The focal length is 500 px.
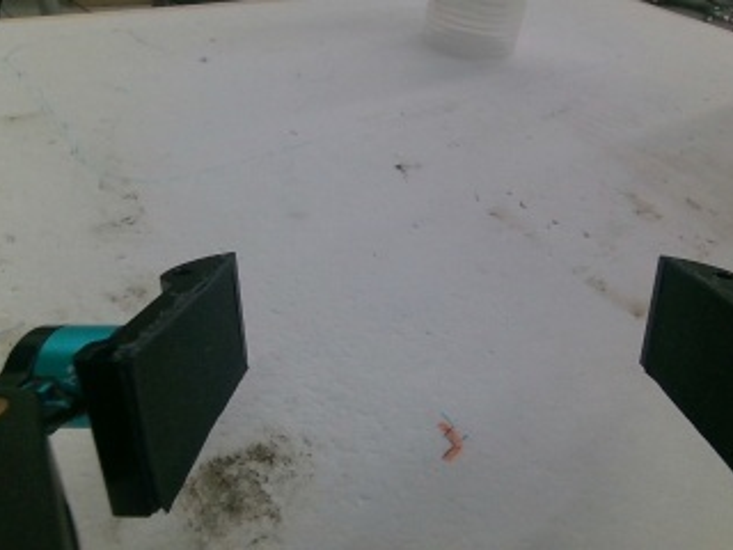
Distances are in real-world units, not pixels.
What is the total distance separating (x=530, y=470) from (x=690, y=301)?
0.209 feet

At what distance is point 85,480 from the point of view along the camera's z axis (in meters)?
0.102

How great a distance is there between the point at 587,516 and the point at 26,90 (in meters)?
0.305

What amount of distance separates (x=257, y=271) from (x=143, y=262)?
3.8 centimetres

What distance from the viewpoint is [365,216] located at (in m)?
0.205

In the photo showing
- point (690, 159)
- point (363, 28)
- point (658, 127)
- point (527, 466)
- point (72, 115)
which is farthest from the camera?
point (363, 28)

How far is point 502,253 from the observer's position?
0.196 m

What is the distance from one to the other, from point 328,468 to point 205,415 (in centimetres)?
5.3

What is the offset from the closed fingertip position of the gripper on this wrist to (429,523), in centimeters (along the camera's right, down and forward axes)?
(-0.2, 5.1, 0.3)

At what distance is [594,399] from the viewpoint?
0.146 m

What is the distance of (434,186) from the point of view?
228 mm

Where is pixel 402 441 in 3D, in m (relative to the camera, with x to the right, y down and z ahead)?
(0.010, 0.044, 0.131)

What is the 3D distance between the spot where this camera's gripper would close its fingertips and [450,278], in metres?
0.071

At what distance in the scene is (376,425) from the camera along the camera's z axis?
13.5 centimetres

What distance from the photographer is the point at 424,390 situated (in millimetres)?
144

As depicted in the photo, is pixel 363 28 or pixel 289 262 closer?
pixel 289 262

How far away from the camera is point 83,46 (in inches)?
12.09

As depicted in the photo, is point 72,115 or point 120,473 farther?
point 72,115

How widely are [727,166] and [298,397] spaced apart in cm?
28.6

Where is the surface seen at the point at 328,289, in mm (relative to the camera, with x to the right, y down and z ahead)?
(-13, 5, 172)

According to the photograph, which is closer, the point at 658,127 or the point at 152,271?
the point at 152,271

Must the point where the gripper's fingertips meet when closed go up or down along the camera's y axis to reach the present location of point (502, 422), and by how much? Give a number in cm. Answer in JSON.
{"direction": "down", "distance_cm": 3.4}

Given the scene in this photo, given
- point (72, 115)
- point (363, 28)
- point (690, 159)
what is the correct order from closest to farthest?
point (72, 115)
point (690, 159)
point (363, 28)

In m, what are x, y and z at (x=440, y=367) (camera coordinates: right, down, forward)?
(0.023, 0.028, 0.151)

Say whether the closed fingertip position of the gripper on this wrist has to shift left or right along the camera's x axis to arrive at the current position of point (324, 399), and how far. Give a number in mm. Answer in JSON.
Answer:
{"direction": "left", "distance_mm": 29}

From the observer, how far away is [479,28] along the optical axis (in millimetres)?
338

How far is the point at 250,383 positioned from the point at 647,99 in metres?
0.347
